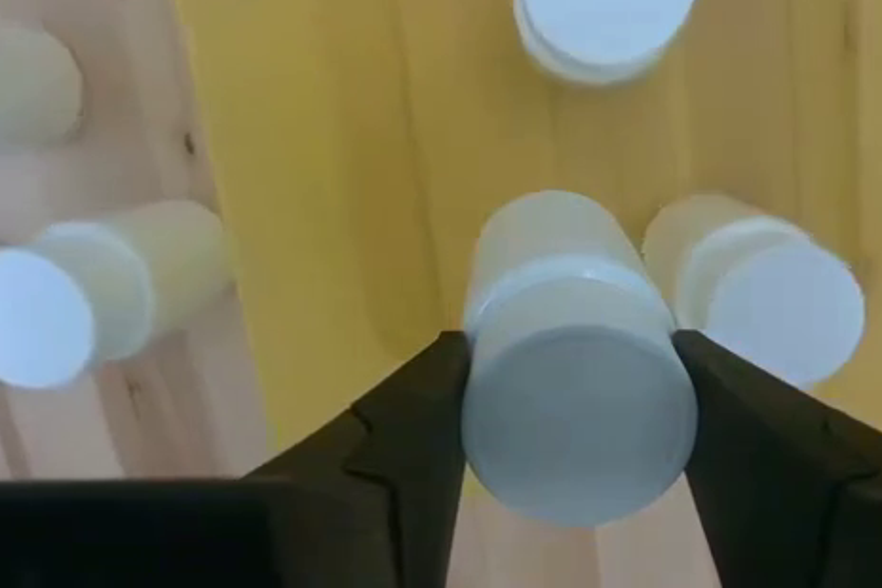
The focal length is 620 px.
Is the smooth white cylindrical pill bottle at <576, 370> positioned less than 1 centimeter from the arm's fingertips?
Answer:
no
